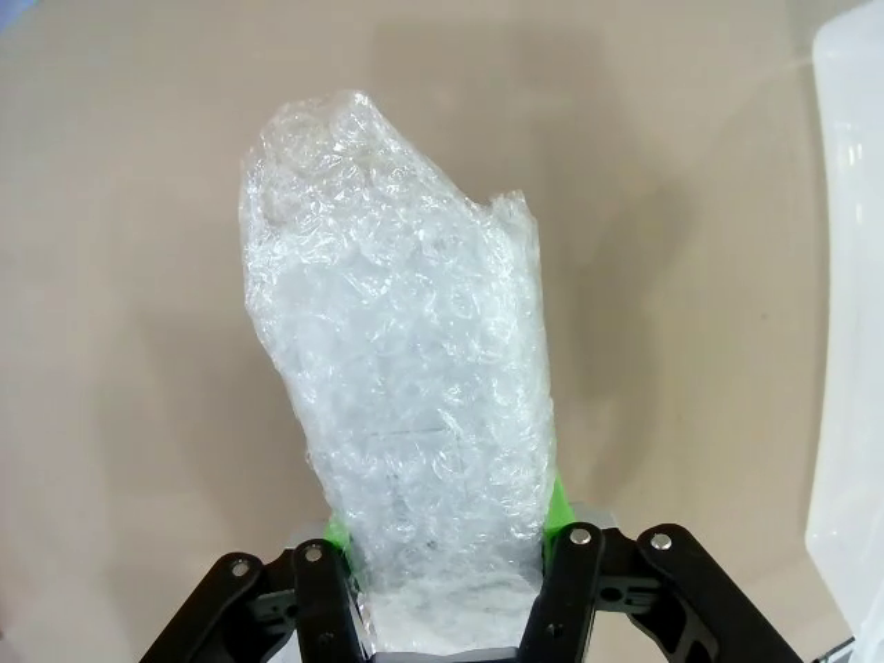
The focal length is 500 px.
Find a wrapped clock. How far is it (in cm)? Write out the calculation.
Position in the image: (401, 358)
Opposite edges: (284, 382), (547, 360)
Span in the image = √((547 − 284)² + (382 − 360)²) = 264 px
Actual span ≈ 5.9 cm
Distance = focal length × actual span ÷ span in the image = 500 × 5.9 ÷ 264 = 11.2 cm
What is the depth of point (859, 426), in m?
0.21
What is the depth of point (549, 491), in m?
0.12
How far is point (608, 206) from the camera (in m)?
0.17
